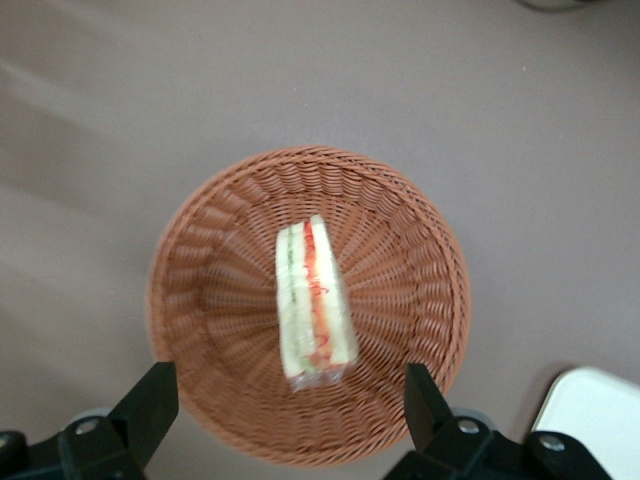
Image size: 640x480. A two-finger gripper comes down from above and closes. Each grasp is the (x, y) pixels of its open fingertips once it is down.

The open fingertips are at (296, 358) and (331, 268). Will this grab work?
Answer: No

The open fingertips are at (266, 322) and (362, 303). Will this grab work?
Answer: Yes

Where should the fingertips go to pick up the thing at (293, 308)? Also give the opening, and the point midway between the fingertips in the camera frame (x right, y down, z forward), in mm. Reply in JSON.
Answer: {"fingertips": [[268, 331], [359, 295]], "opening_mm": 78, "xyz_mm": [-7, 54, 309]}

